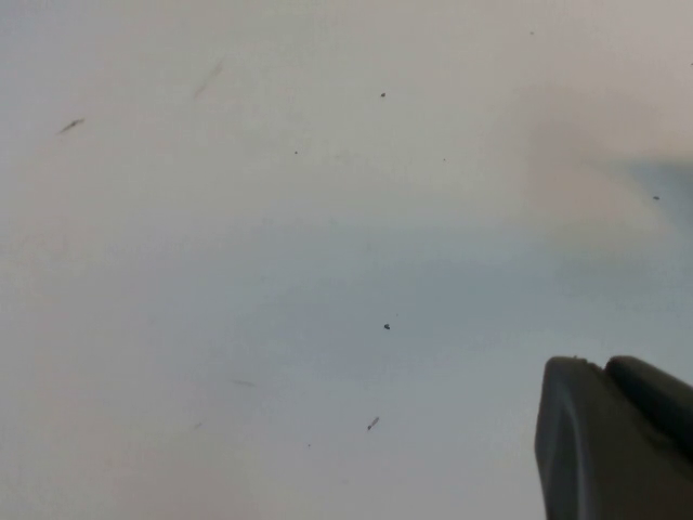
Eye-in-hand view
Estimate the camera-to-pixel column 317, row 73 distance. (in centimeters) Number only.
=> 49.2
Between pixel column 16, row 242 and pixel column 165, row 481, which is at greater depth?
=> pixel column 16, row 242
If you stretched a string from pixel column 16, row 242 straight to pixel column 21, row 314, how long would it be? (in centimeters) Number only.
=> 6.3
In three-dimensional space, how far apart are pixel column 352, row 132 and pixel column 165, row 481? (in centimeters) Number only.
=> 25.6
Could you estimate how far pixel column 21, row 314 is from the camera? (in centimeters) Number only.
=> 35.7
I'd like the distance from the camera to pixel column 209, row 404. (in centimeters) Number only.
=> 30.0
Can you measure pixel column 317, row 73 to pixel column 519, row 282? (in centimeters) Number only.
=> 24.8
